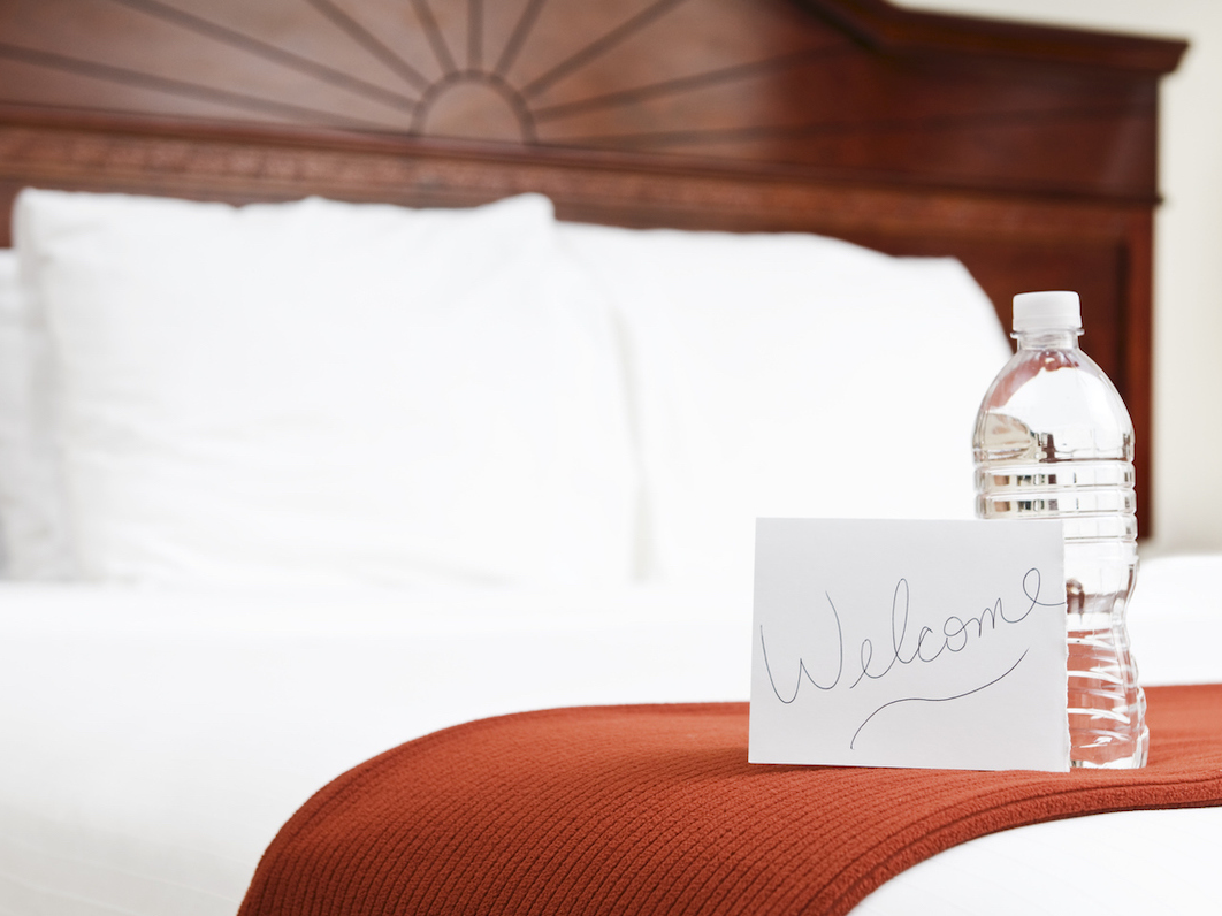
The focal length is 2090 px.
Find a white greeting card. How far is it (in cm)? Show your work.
Pixel: (910, 643)
Edge pixels: (753, 635), (1064, 653)
Span in the image = √((1064 - 753)² + (653 - 635)²) = 312 px
Physical span ≈ 14.0 cm
Depth = focal length × physical span / span in the image = 2090 × 14.0 / 312 = 93.8 cm
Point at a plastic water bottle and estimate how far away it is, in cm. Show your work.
Pixel: (1094, 503)
Edge pixels: (1032, 296), (1119, 764)
Span in the image = √((1119 - 1032)² + (764 - 296)²) = 476 px
Physical span ≈ 24.3 cm
Depth = focal length × physical span / span in the image = 2090 × 24.3 / 476 = 106.7 cm
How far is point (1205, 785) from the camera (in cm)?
89.6
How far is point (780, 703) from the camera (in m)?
0.941
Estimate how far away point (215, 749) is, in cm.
113.2
